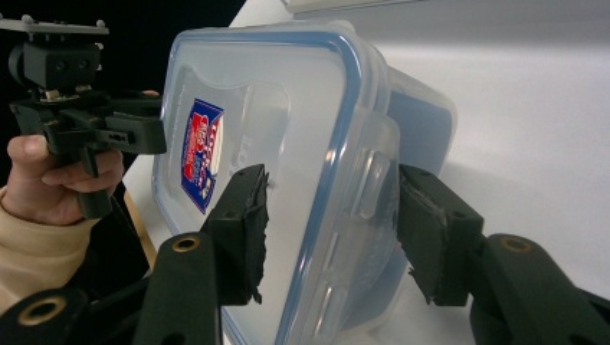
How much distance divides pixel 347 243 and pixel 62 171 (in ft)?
0.81

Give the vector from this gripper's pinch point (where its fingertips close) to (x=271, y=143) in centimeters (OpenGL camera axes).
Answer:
(-2.2, 1.8, -1.1)

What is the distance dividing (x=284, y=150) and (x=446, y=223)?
0.198 ft

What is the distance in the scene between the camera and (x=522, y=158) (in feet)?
0.47

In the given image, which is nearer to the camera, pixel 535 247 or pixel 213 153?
pixel 535 247

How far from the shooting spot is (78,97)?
0.23m

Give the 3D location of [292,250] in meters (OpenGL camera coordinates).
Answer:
(-0.003, -0.023, -0.093)

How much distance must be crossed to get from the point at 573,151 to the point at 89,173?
28.8 centimetres

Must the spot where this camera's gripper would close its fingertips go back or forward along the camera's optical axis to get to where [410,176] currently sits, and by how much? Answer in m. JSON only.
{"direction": "back", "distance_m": 0.022}

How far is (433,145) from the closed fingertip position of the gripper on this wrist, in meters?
0.05

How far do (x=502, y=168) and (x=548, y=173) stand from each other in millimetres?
17

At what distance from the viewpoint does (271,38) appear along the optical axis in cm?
12.9

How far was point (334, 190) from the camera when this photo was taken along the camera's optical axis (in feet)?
0.26

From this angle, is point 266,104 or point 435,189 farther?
point 266,104

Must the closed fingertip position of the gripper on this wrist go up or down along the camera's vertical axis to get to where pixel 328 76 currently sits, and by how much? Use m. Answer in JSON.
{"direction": "up", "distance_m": 0.035}

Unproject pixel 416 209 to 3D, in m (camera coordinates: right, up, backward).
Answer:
(0.030, -0.010, -0.084)

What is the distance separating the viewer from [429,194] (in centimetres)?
8.1

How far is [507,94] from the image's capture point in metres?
0.16

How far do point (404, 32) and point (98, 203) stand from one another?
0.28 m

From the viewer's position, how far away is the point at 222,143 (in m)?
0.17

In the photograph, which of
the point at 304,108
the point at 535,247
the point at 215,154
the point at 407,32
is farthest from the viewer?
the point at 407,32

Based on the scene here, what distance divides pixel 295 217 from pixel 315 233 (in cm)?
1.4

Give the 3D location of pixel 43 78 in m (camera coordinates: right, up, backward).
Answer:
(-0.185, 0.067, -0.220)

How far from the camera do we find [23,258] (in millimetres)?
275

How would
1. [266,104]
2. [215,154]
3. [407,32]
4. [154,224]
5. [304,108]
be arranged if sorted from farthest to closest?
[154,224], [407,32], [215,154], [266,104], [304,108]

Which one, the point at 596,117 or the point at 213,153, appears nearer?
the point at 596,117

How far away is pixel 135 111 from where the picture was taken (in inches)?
9.92
